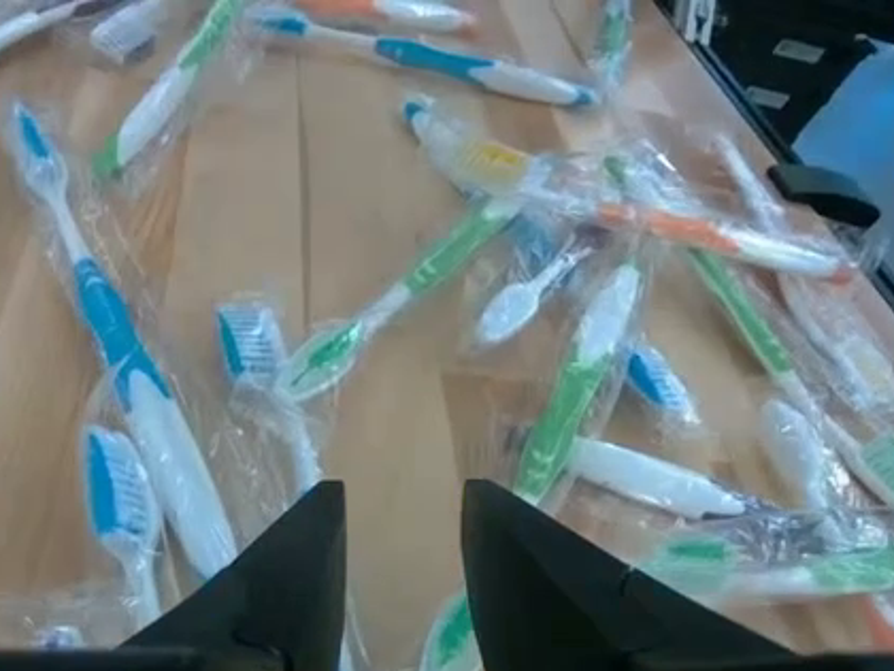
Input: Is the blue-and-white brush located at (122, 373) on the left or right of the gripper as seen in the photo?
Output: left
